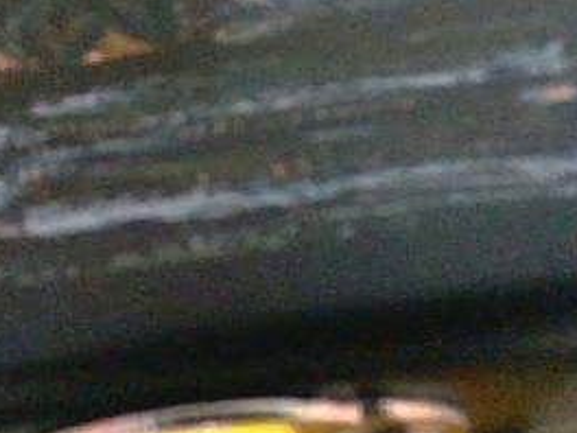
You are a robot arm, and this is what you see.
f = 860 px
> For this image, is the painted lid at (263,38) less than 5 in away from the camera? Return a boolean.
True
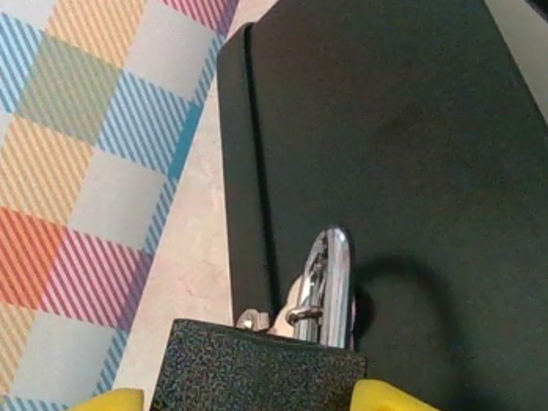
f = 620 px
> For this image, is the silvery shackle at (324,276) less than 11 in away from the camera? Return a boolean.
True
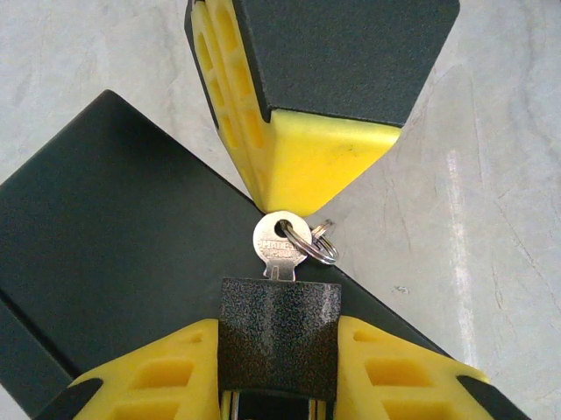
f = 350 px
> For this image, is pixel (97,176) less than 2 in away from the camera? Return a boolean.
False
